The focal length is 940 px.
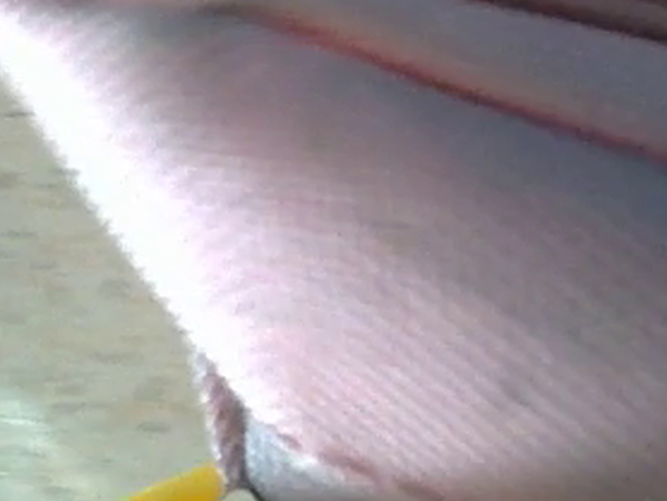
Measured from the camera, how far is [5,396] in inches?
7.32

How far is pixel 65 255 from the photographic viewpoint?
0.606 feet

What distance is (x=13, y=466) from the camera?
0.605 ft

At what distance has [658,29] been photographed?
0.149 metres

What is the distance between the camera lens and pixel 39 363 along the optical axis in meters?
0.184

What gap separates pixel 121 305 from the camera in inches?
7.12
